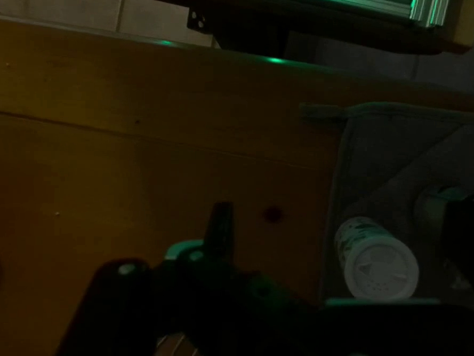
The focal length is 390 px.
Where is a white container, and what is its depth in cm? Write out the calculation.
Pixel: (379, 266)
Edges: (342, 269), (409, 249)
Size in pixels = √((409 − 342)² + (269 − 249)²) = 70 px
Real size ≈ 4.0 cm
Depth = focal length × real size ÷ size in pixels = 390 × 4.0 ÷ 70 = 22.3 cm
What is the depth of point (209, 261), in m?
0.113
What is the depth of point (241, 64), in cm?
32.3
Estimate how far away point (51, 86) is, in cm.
33.7
